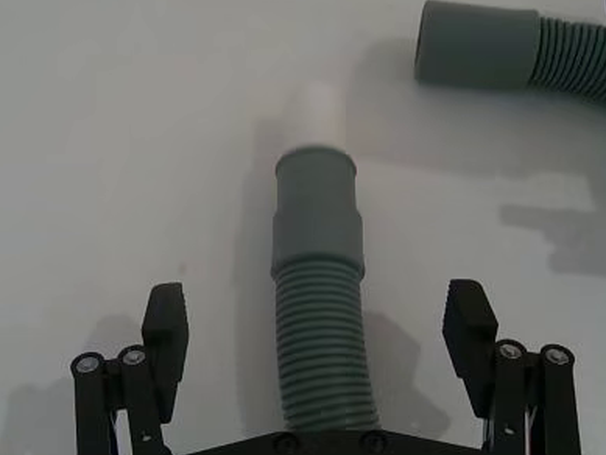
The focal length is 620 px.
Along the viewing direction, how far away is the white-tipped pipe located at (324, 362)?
15.9 centimeters.
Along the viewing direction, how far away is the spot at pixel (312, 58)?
23.5 centimeters.
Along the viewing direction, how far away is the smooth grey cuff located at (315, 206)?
17.6 centimeters.
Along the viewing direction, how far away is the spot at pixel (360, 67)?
23.4 centimeters.
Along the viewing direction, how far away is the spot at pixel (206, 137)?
22.0 centimeters.
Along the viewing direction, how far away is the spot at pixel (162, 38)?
23.8 centimeters.
